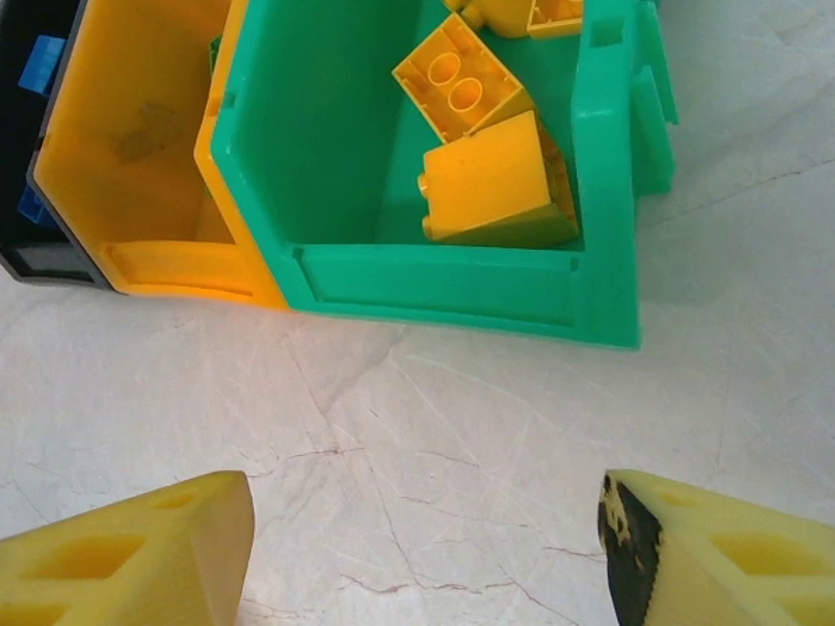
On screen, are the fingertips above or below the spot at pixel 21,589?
In the picture, the fingertips are above the spot at pixel 21,589.
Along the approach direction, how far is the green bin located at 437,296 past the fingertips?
79mm from the fingertips.
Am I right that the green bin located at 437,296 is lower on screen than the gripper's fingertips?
No.
